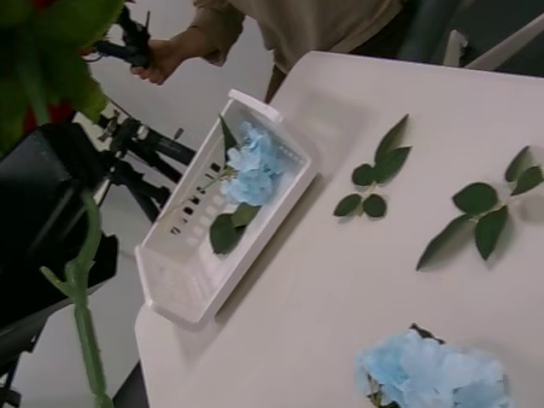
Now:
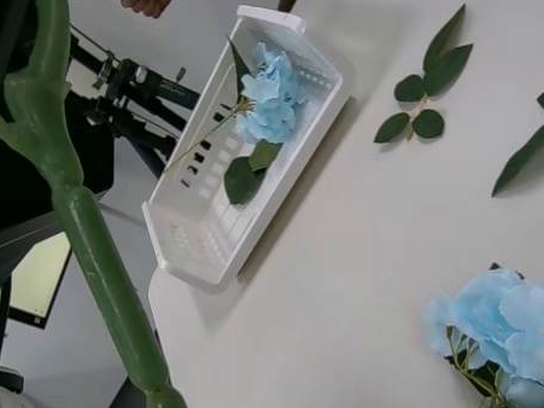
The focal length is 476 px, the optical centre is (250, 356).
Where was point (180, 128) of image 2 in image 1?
[174, 180]
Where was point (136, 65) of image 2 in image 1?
[139, 124]
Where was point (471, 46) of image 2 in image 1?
[410, 148]
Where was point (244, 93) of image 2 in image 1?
[229, 164]
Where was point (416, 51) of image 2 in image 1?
[370, 144]
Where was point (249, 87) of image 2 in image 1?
[233, 159]
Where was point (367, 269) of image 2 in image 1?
[320, 320]
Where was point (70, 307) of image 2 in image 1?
[58, 333]
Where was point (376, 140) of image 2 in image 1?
[335, 213]
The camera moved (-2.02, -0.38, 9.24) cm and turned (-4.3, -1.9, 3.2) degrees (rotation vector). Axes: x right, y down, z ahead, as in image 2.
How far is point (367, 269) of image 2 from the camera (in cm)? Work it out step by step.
Same point in image 1: (320, 320)
Lens distortion: small
Without the rotation = (320, 320) rotated by (4.3, 1.9, -3.2) degrees = (334, 279)
Parallax in x = 334 - 367 = -33 px
Pixels from centre = 334 - 250 = 84 px
Depth = (focal length × move right - pixels from centre × move ahead) / parallax = (476 × (-2.02) - 84 × 9.24) / (-33) = (-961.52 - 776.16) / (-33) = -1737.68 / (-33) = 52.7 cm
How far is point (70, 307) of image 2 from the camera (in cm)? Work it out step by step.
Same point in image 1: (58, 333)
Lens distortion: small
Without the rotation = (58, 333) rotated by (4.3, 1.9, -3.2) degrees = (73, 308)
Parallax in x = 73 - 70 = 3 px, too small to triangulate
Estimated depth ≈ 275.1 cm
